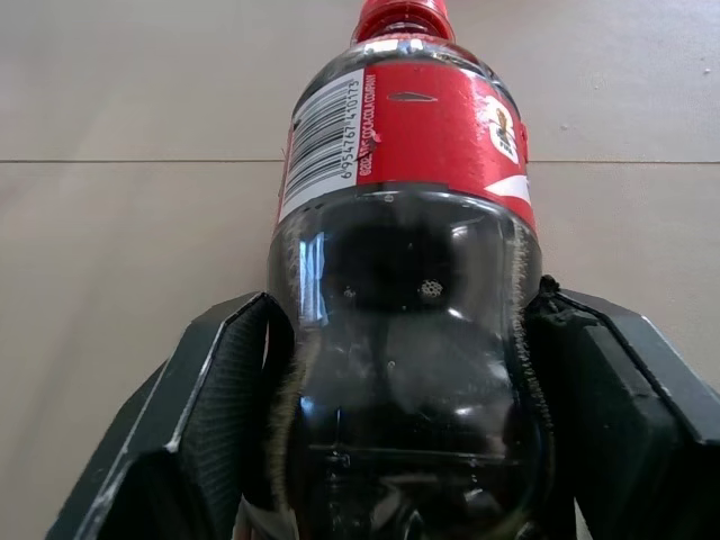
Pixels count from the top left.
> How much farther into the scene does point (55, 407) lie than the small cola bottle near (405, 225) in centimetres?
About 4.2 cm further away.
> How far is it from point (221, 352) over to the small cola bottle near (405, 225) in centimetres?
Close to 3.8 cm.
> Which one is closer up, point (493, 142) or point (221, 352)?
Point (221, 352).
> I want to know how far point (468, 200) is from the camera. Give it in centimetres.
Maybe 8.2 cm.
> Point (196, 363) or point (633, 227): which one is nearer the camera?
point (196, 363)
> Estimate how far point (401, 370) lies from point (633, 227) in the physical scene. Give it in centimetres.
About 10.5 cm, straight-line.
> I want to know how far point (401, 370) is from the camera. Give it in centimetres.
Roughly 7.0 cm from the viewpoint.
